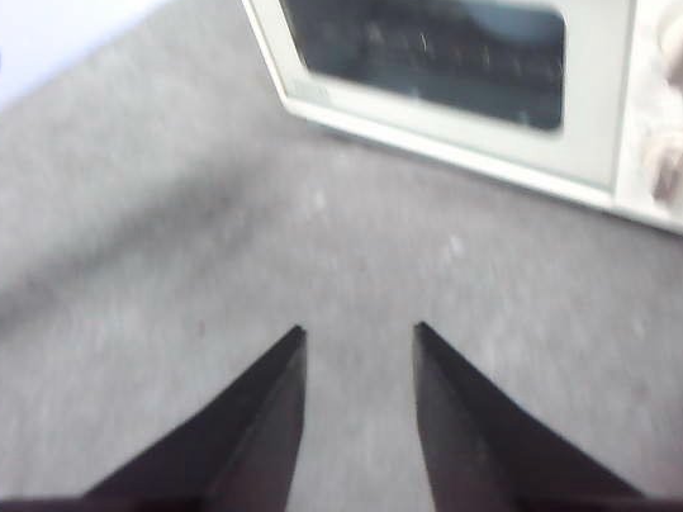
Input: How far is the oven at pixel (x=499, y=69) displaced vertically from the end effector's aim, in the end effector frame in m?
Output: up by 0.024 metres
Input: how far ahead along the gripper direction is the oven at pixel (x=499, y=69)
In m, please.
Output: 0.248 metres
Input: What side-to-side motion aligns the claw with the oven at pixel (x=499, y=69) in m?
Output: right by 0.086 metres
